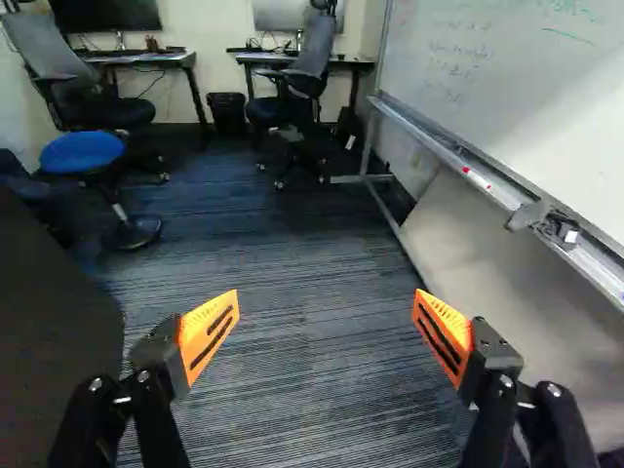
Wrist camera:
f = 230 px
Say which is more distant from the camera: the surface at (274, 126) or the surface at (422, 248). Farther: the surface at (274, 126)
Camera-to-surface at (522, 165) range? It's roughly 0.63m from the lens.
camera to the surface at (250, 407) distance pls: I'd say 0.83m.
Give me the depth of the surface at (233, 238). It's 1.44m away.
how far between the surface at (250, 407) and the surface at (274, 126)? It's about 1.61m.
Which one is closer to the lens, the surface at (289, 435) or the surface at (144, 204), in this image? The surface at (289, 435) is the nearer one.
